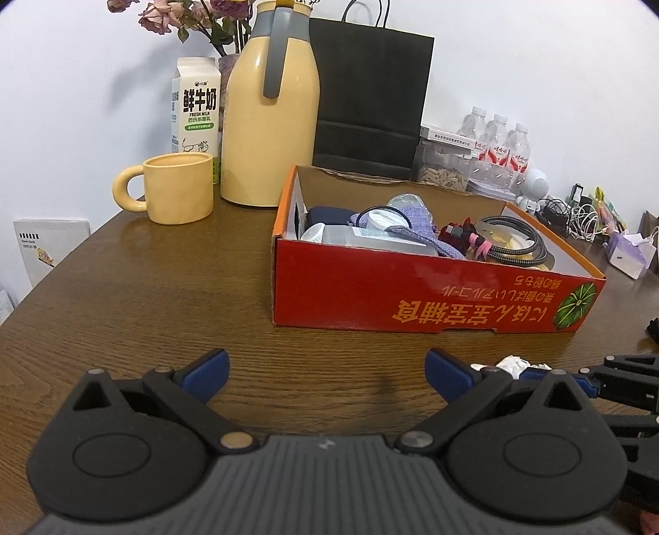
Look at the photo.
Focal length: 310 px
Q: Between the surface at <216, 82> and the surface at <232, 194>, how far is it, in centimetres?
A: About 20.9 centimeters.
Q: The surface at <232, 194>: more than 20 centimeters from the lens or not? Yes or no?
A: Yes.
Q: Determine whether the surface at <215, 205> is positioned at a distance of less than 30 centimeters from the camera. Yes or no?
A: No.
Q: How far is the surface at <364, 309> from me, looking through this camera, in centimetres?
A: About 21.5 centimeters.
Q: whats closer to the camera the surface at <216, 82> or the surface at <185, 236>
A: The surface at <185, 236>.
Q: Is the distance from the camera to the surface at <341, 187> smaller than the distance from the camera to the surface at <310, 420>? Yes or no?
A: No.
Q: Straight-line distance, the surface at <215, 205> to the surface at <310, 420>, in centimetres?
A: About 35.1 centimeters.
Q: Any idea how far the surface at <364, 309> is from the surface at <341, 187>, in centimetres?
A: About 22.5 centimeters.
